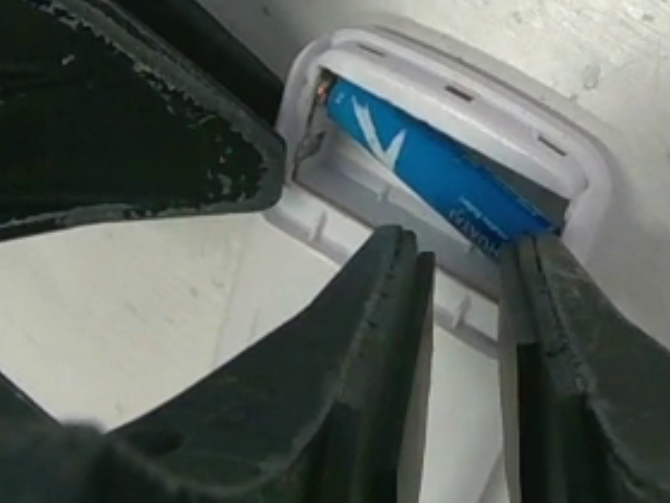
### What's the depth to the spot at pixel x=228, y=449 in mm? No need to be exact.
75

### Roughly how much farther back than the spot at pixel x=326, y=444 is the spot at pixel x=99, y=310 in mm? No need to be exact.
160

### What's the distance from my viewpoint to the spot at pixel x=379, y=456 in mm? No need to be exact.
104

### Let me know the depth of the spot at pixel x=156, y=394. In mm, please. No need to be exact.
238

